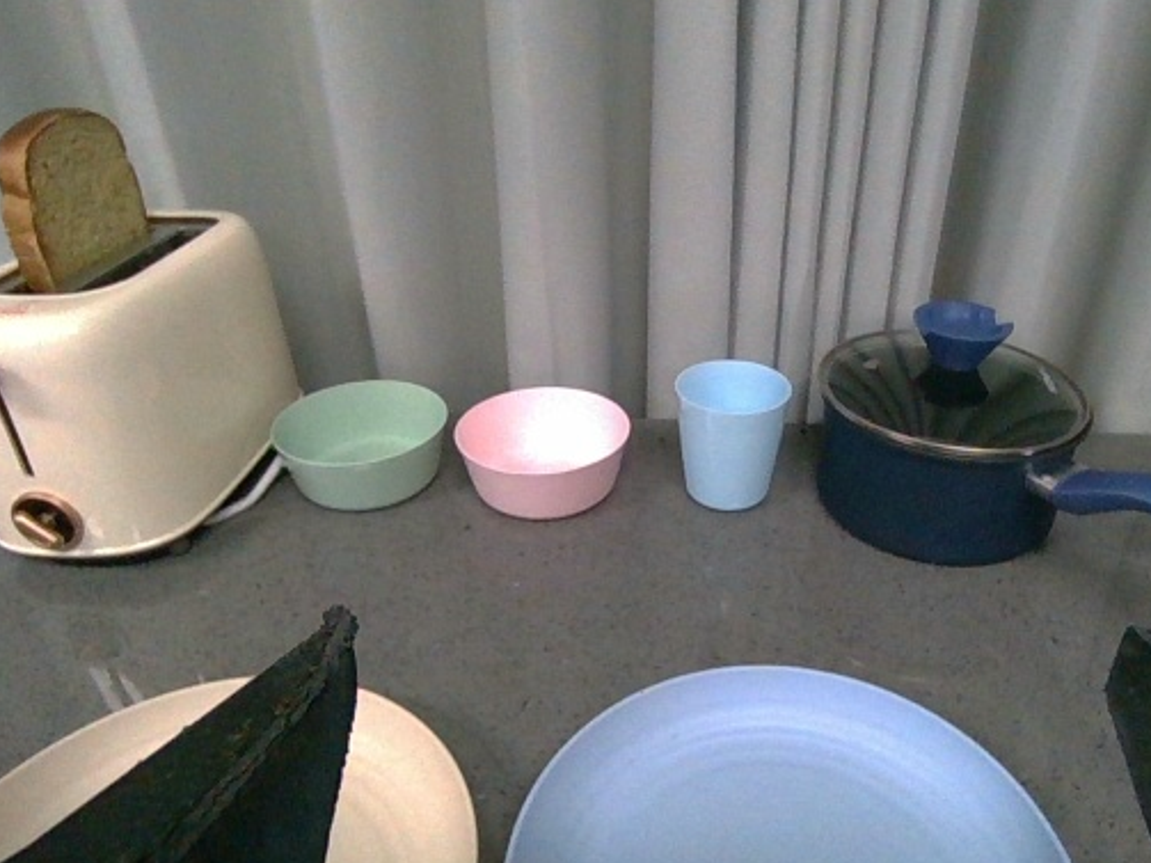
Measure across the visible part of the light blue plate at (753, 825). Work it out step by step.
Real span ≈ 22.1 cm
Edges: (516, 826), (1049, 826)
Span in pixels = 1049 − 516 = 533 px
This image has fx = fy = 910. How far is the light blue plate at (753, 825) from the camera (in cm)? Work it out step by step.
Depth = focal length × real span ÷ span in pixels = 910 × 22.1 ÷ 533 = 37.7 cm
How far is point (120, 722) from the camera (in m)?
0.413
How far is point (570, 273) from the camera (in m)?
0.666
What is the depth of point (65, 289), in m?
0.530
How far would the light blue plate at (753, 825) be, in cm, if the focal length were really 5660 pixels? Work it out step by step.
Depth = focal length × real span ÷ span in pixels = 5660 × 22.1 ÷ 533 = 234.7 cm
